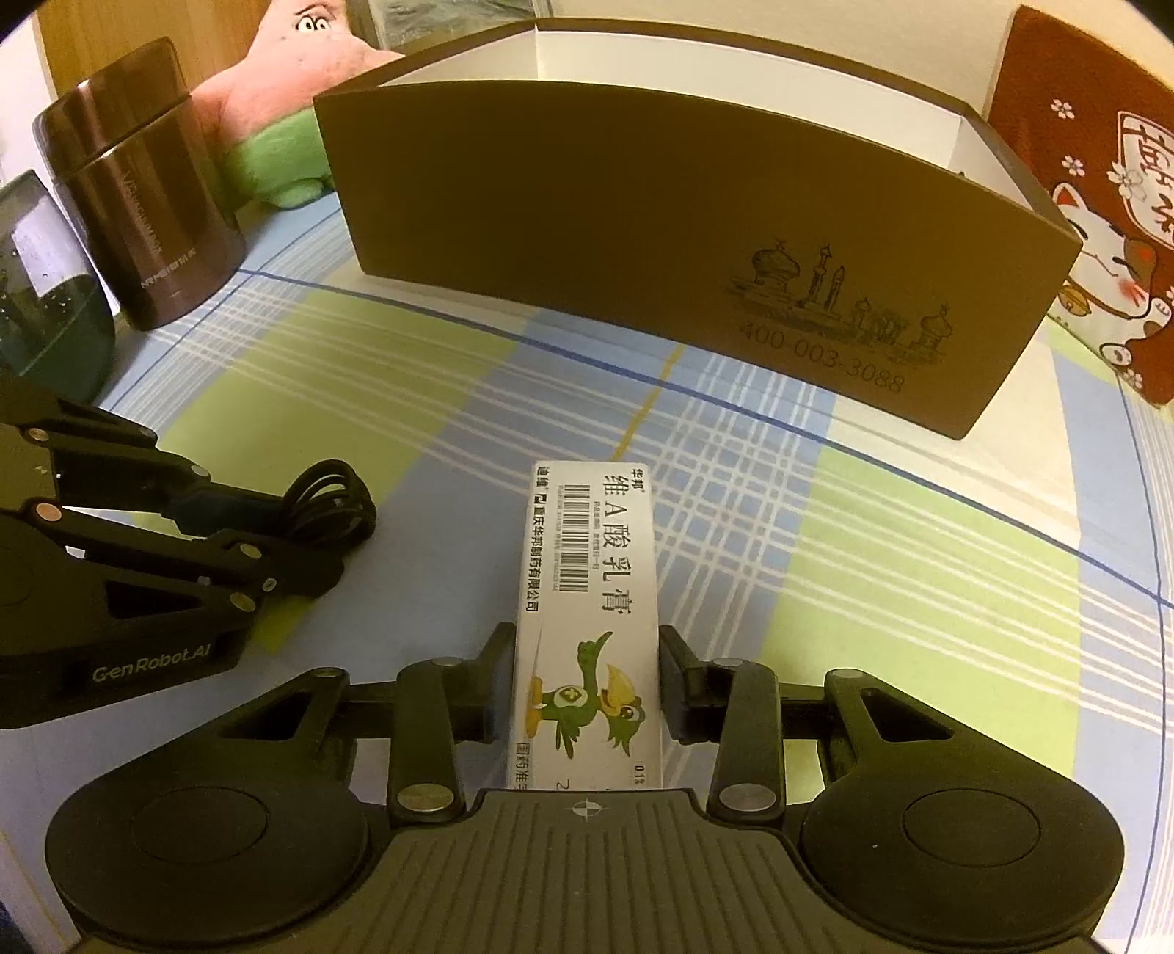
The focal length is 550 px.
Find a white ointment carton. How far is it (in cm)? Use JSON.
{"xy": [588, 558], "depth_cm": 14.4}
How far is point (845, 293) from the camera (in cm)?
18.8
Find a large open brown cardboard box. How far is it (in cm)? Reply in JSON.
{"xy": [661, 221], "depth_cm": 19.7}
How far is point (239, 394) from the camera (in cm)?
24.0
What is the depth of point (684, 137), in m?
0.16
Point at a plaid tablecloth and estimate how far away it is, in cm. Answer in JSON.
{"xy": [881, 588], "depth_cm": 18.1}
